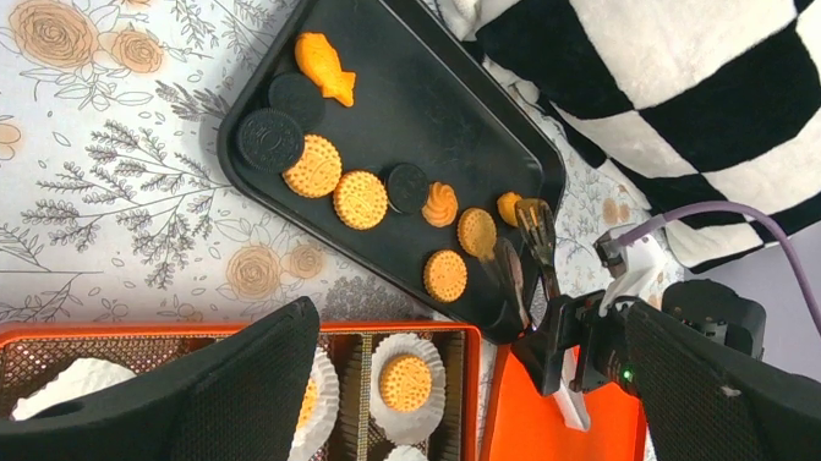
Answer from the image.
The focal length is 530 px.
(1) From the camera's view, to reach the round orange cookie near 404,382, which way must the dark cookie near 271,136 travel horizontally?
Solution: right
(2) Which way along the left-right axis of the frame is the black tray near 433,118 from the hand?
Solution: left
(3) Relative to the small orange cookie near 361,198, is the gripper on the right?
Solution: Yes
